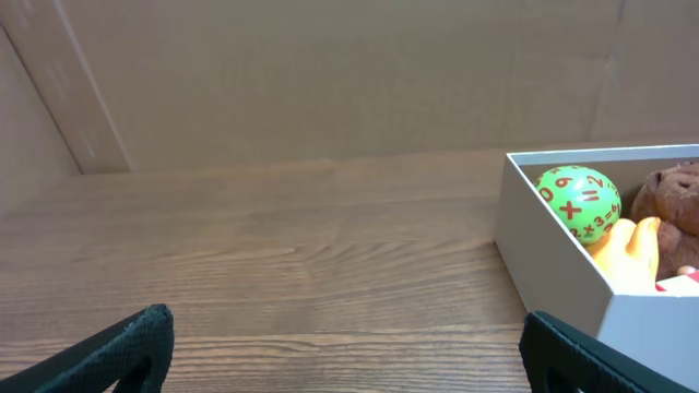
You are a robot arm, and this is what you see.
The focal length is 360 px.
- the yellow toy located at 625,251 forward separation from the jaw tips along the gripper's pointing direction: 15.0 cm
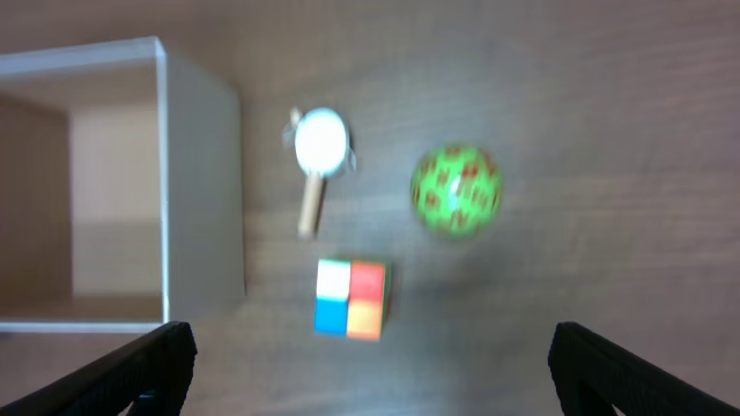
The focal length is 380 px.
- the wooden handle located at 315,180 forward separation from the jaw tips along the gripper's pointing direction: 22.3 cm
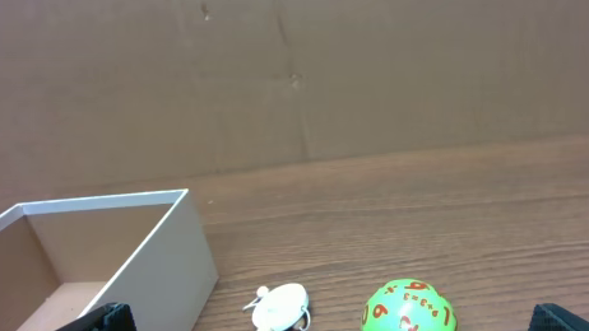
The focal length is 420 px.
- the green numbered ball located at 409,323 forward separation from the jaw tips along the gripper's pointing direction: 12.2 cm
